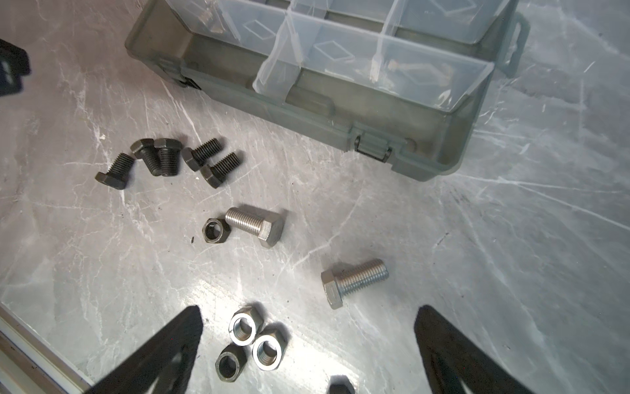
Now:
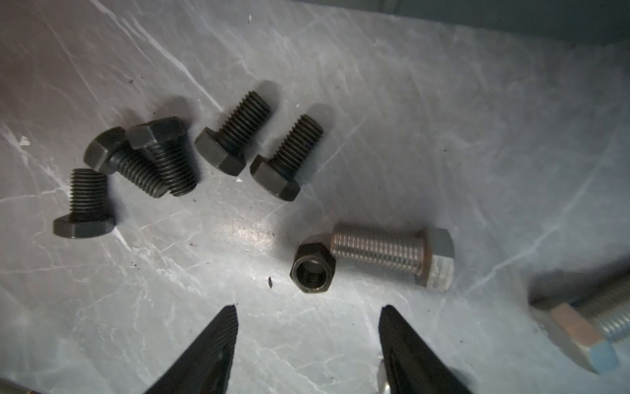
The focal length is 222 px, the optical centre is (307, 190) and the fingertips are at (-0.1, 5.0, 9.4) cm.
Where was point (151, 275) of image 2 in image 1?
[127, 223]
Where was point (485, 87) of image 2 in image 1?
[311, 160]
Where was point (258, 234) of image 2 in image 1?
[196, 209]
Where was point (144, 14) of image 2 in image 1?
[185, 101]
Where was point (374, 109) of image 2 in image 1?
[266, 159]
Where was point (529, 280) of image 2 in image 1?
[325, 263]
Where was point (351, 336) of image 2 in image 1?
[227, 285]
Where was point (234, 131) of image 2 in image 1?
[201, 152]
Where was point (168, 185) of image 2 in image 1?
[162, 170]
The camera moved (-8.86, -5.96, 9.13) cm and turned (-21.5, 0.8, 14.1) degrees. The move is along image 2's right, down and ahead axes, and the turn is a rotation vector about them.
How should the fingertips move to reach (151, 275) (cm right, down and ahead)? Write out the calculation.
Same point in image 1: (127, 223)
Lens distortion: small
With the camera's turn undone = (127, 223) rotated by (21.5, -0.8, -14.1) degrees = (129, 183)
Parallax in y = 183 - 275 = -92 px
Pixels from centre = 183 - 190 = -7 px
Depth = (focal length * move down - pixels from centre * move ahead) / parallax = (222 * (-5.96) - (-7) * 9.13) / (-92) = (-1323.12 - (-63.91)) / (-92) = -1259.21 / (-92) = 13.7 cm
Right of the camera ≈ -9.7 cm
Down from the camera ≈ 4.9 cm
From the fingertips = (right, down, depth) - fingertips = (-9.7, 4.9, 13.7) - (-0.1, 5.0, 9.4) = (-9.6, -0.1, 4.3) cm
If I closed now, would that point be between the fingertips? no
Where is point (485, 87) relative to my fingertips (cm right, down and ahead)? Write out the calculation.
Same point in image 1: (311, 160)
Lens distortion: small
With the camera's turn undone = (311, 160) rotated by (21.5, -0.8, -14.1) degrees = (289, 67)
Parallax in x = 289 - 485 = -196 px
Pixels from centre = 289 - 307 = -18 px
Depth = (focal length * move right - pixels from centre * move ahead) / parallax = (222 * (-8.86) - (-18) * 9.13) / (-196) = (-1966.92 - (-164.34)) / (-196) = -1802.58 / (-196) = 9.2 cm
Right of the camera ≈ 7.4 cm
Down from the camera ≈ -4.1 cm
From the fingertips = (right, down, depth) - fingertips = (7.4, -4.1, 9.2) - (-0.1, 5.0, 9.4) = (7.5, -9.1, -0.2) cm
If I closed now, would that point be between the fingertips? no
